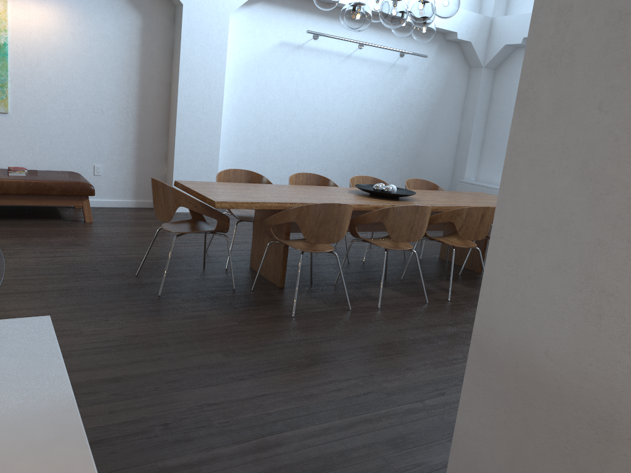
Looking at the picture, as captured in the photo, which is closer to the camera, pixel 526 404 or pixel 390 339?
pixel 526 404

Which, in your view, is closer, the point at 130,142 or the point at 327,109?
the point at 130,142

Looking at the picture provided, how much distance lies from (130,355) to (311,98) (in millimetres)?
5786

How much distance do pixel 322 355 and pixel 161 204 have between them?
1689 mm

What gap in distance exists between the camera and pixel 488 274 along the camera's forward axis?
1797 millimetres

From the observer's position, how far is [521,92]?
168cm

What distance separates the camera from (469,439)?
188 cm

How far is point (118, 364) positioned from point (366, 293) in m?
2.29

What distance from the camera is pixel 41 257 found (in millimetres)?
4603

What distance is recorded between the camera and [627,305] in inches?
55.6

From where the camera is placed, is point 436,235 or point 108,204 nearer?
point 108,204

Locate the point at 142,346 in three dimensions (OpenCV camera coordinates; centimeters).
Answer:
(-101, 64, 318)

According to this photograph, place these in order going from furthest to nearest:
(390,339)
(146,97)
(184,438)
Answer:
(146,97) → (390,339) → (184,438)

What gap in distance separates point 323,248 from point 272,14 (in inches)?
180

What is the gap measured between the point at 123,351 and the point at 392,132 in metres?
6.78

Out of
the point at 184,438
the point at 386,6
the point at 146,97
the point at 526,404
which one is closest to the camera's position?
the point at 526,404

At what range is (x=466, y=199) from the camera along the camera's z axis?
18.9 feet

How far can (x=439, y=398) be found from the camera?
9.74 ft

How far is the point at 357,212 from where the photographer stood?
511 cm

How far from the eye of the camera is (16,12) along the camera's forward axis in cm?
597

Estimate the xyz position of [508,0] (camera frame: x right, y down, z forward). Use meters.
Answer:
(3.24, -3.96, 9.17)

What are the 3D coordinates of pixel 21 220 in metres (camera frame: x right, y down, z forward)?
(-3.11, -0.17, 5.78)

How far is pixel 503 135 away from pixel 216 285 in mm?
6652
